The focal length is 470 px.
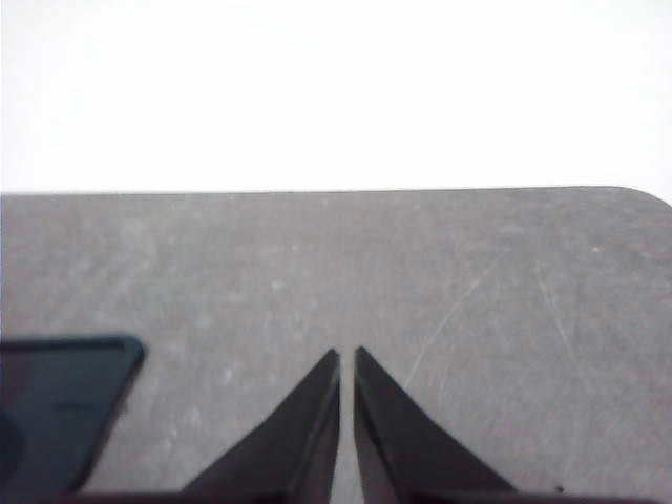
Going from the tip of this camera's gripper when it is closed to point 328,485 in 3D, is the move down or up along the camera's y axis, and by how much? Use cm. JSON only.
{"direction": "down", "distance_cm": 2.0}

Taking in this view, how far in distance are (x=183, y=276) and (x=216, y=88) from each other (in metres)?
0.30

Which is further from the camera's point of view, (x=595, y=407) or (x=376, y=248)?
(x=376, y=248)

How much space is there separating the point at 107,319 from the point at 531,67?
2.070ft

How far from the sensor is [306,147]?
71.5 centimetres

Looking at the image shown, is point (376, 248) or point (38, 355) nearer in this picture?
point (38, 355)

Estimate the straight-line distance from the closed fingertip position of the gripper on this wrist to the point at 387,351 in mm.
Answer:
295

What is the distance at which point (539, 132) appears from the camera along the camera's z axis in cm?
72.4

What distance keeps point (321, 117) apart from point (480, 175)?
0.27 metres

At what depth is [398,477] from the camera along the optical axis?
70mm

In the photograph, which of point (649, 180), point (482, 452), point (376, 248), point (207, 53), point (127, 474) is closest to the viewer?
point (127, 474)

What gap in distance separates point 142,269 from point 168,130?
26.0 cm

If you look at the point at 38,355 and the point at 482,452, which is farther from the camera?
the point at 38,355

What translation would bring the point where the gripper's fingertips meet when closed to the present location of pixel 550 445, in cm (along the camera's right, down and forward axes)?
(14.1, 10.4, 20.4)

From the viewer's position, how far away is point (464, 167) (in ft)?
2.44

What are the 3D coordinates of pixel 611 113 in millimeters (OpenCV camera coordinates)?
(401, -206, 715)

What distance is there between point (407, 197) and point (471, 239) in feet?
0.53

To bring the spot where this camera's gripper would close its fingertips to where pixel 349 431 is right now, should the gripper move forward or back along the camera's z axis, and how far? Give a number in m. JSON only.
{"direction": "forward", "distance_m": 0.209}

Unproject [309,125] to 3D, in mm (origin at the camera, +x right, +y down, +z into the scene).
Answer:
(-52, -185, 700)

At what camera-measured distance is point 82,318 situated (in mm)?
443

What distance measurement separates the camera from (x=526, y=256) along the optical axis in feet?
1.87

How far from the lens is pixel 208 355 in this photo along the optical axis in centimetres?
40.1

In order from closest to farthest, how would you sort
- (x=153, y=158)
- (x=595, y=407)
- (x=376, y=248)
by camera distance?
(x=595, y=407) → (x=376, y=248) → (x=153, y=158)

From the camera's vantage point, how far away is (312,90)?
677 millimetres

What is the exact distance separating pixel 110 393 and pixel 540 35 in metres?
0.67

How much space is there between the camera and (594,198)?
0.74 meters

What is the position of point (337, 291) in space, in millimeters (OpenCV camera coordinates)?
(-7, 43, 493)
